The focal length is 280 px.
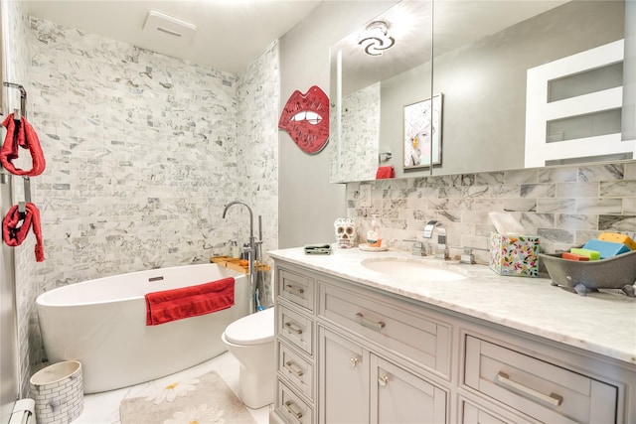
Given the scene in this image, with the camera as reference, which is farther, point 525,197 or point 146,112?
point 146,112

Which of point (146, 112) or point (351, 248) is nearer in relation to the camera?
point (351, 248)

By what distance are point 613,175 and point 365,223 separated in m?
1.12

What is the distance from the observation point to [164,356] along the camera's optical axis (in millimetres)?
2066

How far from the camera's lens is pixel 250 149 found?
3018mm

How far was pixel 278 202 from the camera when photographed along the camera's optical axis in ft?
8.41

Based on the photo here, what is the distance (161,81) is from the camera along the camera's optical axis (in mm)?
2824

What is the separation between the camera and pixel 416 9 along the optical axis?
4.68 feet

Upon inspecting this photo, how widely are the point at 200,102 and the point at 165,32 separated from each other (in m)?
0.72

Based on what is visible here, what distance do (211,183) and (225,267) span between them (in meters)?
0.95

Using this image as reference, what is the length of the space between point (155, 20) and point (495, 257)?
2863 mm

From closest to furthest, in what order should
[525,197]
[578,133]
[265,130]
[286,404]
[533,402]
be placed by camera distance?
[533,402] < [578,133] < [525,197] < [286,404] < [265,130]

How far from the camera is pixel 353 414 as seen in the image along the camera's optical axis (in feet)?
3.58

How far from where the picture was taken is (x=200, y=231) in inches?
122

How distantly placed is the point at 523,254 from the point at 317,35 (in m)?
1.99

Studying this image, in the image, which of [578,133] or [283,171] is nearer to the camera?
[578,133]

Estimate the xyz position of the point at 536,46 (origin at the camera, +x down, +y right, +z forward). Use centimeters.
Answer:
(-62, 82, 106)

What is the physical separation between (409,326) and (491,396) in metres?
0.25

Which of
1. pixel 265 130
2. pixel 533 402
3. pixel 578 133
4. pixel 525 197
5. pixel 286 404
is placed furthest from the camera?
pixel 265 130

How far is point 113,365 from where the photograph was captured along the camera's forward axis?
75.8 inches

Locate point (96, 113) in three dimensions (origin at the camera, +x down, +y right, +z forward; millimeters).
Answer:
(-880, -1979, 2531)

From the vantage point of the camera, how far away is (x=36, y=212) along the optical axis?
61.9 inches

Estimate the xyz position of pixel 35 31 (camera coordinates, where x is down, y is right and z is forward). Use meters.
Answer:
(-1.45, -2.26, 2.26)
